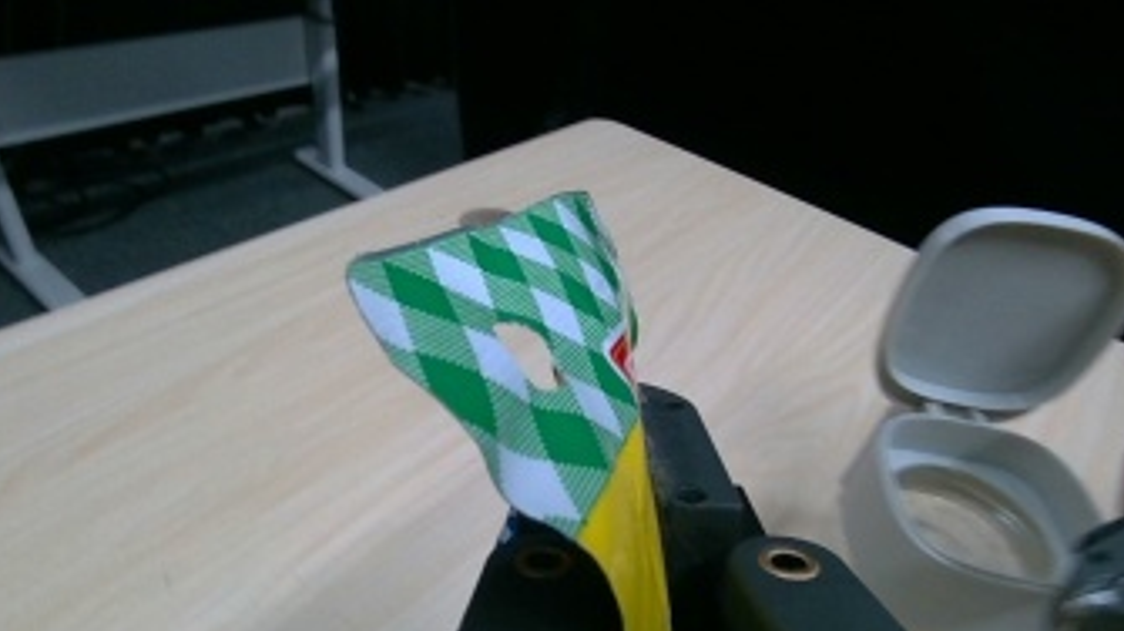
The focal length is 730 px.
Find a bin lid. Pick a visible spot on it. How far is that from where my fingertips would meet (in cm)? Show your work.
Where the fingertips would meet: pixel (623, 441), depth ≈ 11.2 cm
Bin lid: pixel (1028, 280), depth ≈ 24.9 cm
Forward = object depth - fingertip depth = 24.9 - 11.2 = 13.7 cm
Right of the fingertips ≈ 15.3 cm
Down from the fingertips ≈ -4.7 cm
Total distance = sqrt(forward^2 + right^2 + down^2) = sqrt(13.7^2 + 15.3^2 + (-4.7)^2) = 21.1 cm
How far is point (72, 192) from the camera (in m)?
1.707
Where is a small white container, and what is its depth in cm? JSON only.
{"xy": [967, 508], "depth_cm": 28.3}
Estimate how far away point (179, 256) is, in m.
1.580
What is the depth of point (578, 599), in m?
0.070
